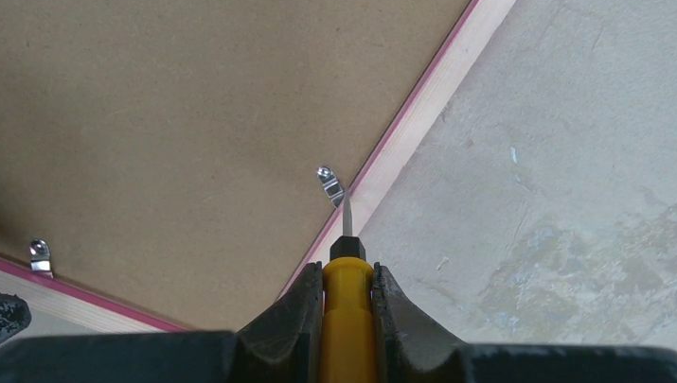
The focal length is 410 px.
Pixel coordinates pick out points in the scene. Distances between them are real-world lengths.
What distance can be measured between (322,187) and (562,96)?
13.3 centimetres

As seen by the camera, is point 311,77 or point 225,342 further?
point 311,77

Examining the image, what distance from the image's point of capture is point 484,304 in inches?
9.83

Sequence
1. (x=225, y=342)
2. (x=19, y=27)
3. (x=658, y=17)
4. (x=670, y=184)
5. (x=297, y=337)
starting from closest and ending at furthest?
(x=225, y=342)
(x=297, y=337)
(x=19, y=27)
(x=658, y=17)
(x=670, y=184)

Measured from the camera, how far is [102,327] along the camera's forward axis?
20.8cm

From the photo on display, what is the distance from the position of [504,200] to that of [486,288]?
0.059m

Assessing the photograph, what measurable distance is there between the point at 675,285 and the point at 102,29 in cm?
35.7

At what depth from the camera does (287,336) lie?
81mm

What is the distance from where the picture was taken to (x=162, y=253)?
204 mm

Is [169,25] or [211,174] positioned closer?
[169,25]

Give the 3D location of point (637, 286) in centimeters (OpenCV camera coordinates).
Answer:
(19.7, 6.2, 25.8)

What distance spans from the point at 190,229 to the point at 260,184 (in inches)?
1.61

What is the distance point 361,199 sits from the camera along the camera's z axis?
203 millimetres

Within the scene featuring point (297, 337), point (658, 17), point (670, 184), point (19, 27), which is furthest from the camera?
point (670, 184)

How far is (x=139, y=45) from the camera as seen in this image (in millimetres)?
172

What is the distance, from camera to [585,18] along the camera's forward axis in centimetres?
19.5

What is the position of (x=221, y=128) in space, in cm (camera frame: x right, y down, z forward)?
(-5.2, -2.8, 18.6)

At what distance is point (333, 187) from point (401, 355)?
0.447ft

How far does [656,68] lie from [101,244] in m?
0.293

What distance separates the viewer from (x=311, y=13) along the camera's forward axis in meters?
0.176

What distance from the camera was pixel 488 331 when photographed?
25.8cm

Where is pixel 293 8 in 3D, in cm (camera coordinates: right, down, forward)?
(-1.8, -7.7, 17.5)
